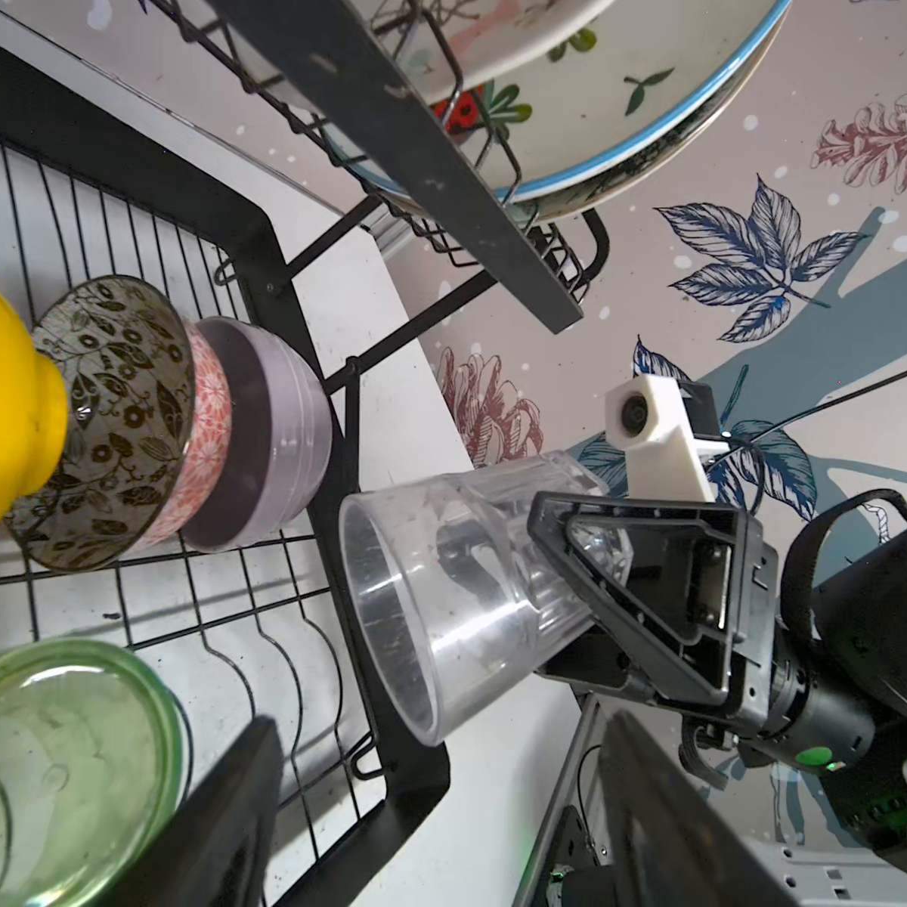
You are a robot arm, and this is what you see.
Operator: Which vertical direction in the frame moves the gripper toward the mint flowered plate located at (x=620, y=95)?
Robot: up
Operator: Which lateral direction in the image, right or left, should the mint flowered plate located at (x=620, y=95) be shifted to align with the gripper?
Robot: left
